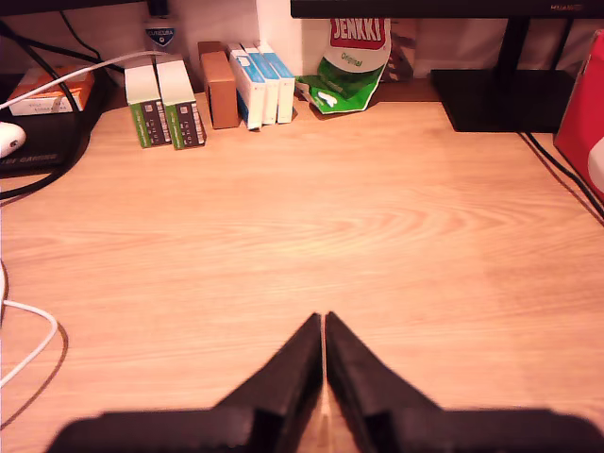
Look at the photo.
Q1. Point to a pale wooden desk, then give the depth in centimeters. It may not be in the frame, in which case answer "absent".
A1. (284, 227), 35 centimetres

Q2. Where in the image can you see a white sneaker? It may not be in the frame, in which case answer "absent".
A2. absent

